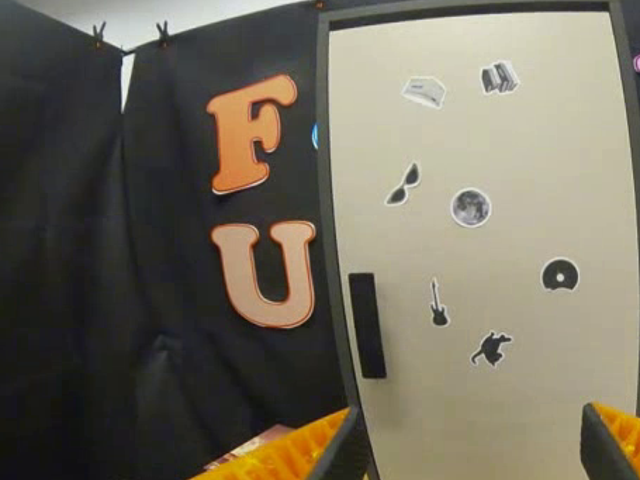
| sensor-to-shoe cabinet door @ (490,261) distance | 48.5 centimeters |
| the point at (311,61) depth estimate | 114.7 centimeters |
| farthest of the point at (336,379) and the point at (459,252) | The point at (336,379) |
